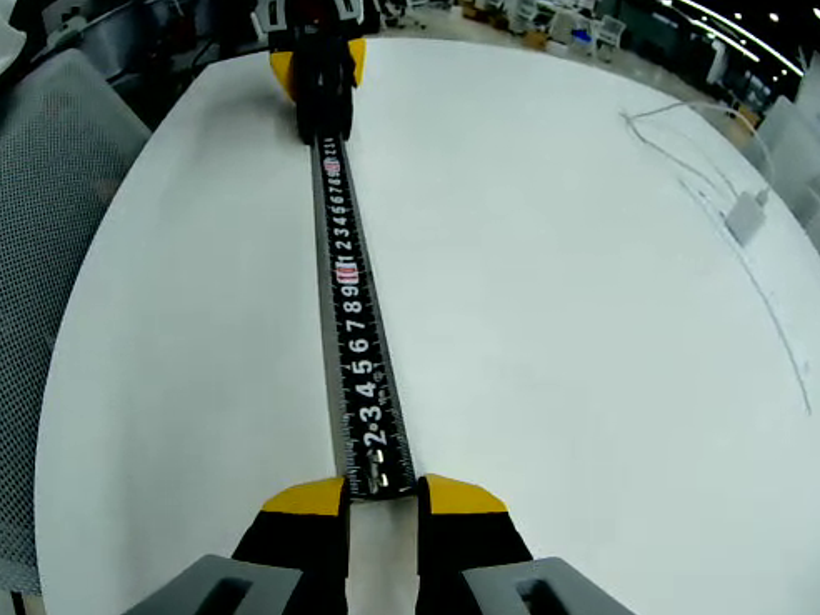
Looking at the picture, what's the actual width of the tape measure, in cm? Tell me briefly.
2.6 cm or so.

